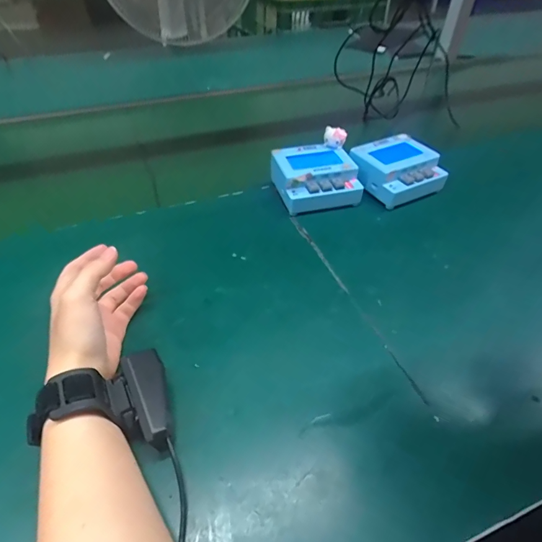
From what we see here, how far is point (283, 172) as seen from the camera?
0.488 meters

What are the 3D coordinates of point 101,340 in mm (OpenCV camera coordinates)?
(-131, 54, 289)

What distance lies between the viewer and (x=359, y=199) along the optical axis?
1.632ft

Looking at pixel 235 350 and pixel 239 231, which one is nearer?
pixel 235 350

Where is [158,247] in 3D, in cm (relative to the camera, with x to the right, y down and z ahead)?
(-13.6, -2.9, 45.0)

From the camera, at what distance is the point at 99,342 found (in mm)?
287

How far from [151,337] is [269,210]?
0.240m

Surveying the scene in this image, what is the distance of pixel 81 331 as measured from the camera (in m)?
0.274

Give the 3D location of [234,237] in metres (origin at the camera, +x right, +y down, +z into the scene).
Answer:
(-0.046, -0.042, 0.467)

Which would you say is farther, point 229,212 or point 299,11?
point 299,11

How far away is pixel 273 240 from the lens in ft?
1.509

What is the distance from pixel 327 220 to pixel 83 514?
15.01 inches

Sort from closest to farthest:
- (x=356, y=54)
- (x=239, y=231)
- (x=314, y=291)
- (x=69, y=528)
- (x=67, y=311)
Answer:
(x=69, y=528) → (x=67, y=311) → (x=314, y=291) → (x=239, y=231) → (x=356, y=54)

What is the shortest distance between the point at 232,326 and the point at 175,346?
0.189ft

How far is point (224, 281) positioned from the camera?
409mm

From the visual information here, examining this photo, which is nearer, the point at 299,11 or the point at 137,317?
the point at 137,317

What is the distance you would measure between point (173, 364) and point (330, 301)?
17.0cm

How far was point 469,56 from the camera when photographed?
1.057 metres

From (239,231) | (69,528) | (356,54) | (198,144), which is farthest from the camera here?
(356,54)

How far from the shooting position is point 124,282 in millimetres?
369

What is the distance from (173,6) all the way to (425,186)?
0.954 metres

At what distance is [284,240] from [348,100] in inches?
17.55

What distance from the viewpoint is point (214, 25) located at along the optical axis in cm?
113.8
